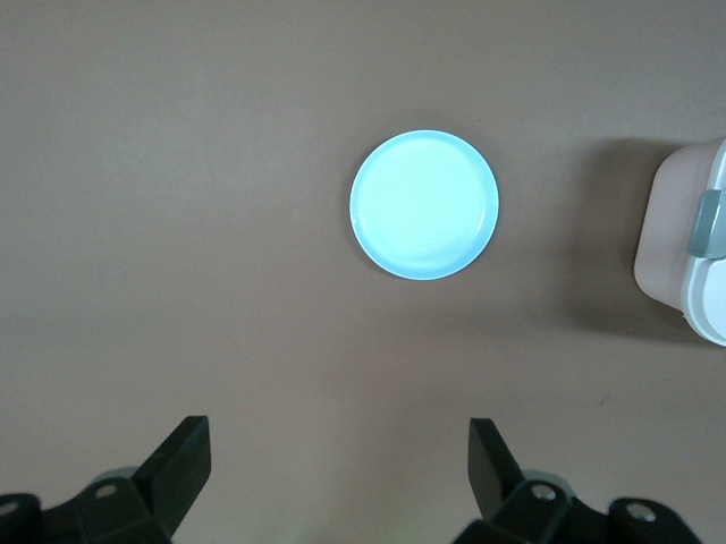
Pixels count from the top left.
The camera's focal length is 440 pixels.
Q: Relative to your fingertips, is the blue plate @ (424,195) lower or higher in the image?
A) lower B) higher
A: B) higher
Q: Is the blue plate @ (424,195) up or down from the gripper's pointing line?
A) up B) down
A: A) up
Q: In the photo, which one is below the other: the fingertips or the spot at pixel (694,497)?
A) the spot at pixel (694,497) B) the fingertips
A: A) the spot at pixel (694,497)
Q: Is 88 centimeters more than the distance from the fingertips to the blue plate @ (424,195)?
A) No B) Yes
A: B) Yes
